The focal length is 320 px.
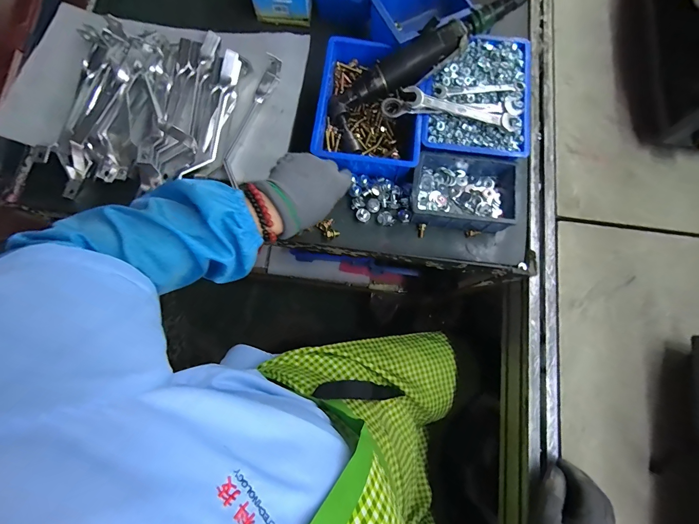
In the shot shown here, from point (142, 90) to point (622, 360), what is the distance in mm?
808

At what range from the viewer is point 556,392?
0.432 meters

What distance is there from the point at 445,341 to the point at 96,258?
56.0 cm

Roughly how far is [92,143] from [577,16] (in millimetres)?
852

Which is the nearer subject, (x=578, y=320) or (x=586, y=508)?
(x=586, y=508)

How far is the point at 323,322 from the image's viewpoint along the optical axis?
44.19 inches

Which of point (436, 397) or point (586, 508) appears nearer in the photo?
point (586, 508)

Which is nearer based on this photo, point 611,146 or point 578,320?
point 578,320

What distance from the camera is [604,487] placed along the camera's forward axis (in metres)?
0.400

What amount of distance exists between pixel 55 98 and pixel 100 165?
0.178 meters

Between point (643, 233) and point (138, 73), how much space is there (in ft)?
2.671

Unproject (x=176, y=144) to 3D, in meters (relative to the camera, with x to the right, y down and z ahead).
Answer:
(-0.264, -0.180, 0.485)

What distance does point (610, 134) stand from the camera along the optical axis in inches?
20.53

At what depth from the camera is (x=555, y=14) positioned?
1.910 ft

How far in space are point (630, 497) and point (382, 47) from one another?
0.693 metres

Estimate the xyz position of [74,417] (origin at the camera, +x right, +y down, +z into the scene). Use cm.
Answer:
(-13.0, 7.4, 15.1)

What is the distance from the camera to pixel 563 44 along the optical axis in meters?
0.570

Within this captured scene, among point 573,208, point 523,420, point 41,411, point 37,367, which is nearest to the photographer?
point 41,411

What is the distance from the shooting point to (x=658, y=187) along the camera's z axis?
50.4 cm

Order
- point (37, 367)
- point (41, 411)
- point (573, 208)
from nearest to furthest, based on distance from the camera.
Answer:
point (41, 411)
point (37, 367)
point (573, 208)

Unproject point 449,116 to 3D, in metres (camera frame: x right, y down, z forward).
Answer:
(0.140, -0.203, 0.445)

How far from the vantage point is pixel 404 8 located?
20.69 inches

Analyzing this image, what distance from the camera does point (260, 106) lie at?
1.662 ft
